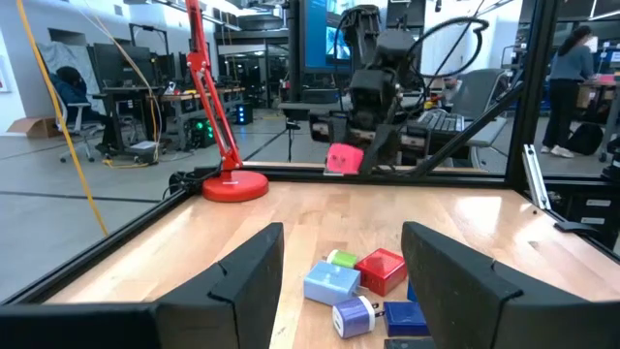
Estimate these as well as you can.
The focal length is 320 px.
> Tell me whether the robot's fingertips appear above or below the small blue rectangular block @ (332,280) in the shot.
above
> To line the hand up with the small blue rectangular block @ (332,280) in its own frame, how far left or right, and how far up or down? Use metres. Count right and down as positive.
0.012, 0.176
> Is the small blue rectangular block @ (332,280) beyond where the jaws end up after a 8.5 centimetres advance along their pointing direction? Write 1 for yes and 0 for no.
1
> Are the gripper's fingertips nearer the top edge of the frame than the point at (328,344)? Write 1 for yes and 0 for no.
1
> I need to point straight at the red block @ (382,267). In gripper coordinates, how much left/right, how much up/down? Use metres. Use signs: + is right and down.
0.074, 0.176
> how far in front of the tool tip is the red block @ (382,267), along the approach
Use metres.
0.225
